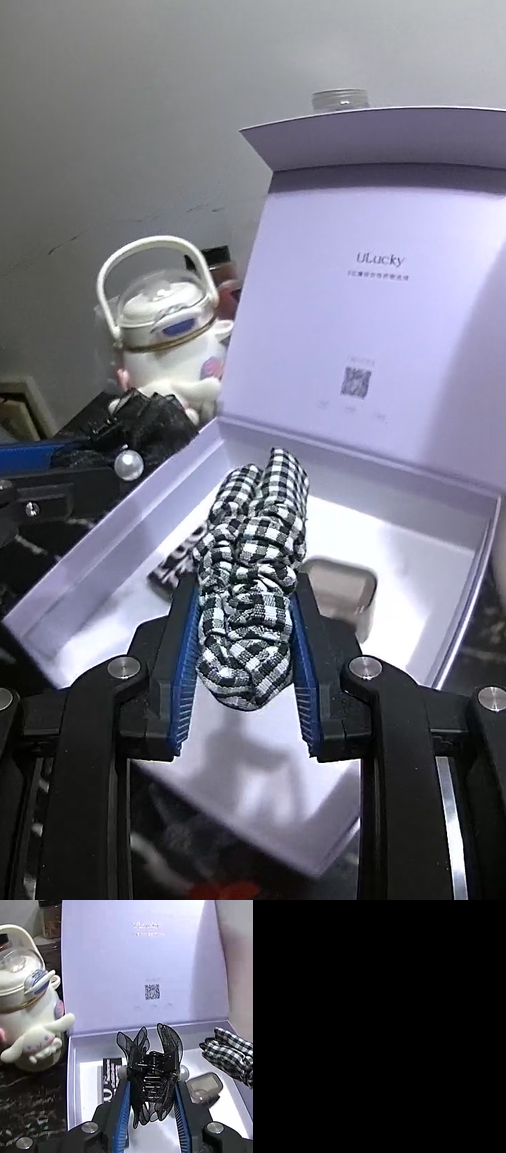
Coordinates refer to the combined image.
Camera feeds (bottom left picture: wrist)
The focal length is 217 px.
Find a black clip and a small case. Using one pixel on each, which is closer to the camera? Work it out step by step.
Black clip: at (153, 1070), depth ≈ 12.1 cm
Small case: at (204, 1086), depth ≈ 23.5 cm
Compare the depths: 12.1 < 23.5
Answer: black clip
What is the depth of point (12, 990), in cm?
18.6
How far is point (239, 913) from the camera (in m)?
0.238
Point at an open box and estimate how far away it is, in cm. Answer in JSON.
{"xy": [88, 1046], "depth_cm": 27.4}
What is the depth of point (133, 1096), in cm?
11.4
